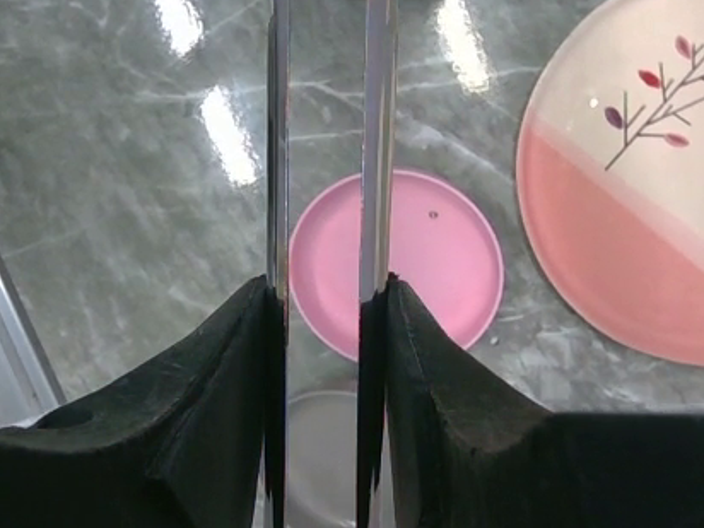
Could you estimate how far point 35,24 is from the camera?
0.38 meters

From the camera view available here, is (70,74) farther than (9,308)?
No

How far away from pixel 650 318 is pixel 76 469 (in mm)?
363

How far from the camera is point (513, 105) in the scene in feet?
1.17

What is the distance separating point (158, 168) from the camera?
0.39m

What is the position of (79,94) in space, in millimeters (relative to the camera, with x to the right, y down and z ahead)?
(-158, -98, 382)

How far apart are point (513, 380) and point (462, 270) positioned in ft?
0.24

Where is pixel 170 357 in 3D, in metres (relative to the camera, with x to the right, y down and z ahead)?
(-0.026, 0.014, 0.099)

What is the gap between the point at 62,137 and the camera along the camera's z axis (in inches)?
15.28

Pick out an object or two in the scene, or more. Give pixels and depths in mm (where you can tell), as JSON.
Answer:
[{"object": "grey lid", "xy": [322, 470], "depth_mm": 405}, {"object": "pink lid", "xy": [400, 262]}, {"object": "pink-and-cream plate", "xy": [698, 163], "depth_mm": 347}]

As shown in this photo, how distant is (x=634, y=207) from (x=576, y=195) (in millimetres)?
31

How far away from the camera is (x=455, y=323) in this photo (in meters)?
0.38

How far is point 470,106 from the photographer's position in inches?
14.20

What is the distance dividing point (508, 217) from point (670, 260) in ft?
0.29

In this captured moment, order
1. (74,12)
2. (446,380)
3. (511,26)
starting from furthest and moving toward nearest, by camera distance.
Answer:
(74,12) → (511,26) → (446,380)

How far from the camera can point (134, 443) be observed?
62mm

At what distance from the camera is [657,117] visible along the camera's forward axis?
0.34 meters

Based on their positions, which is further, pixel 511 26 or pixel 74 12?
pixel 74 12
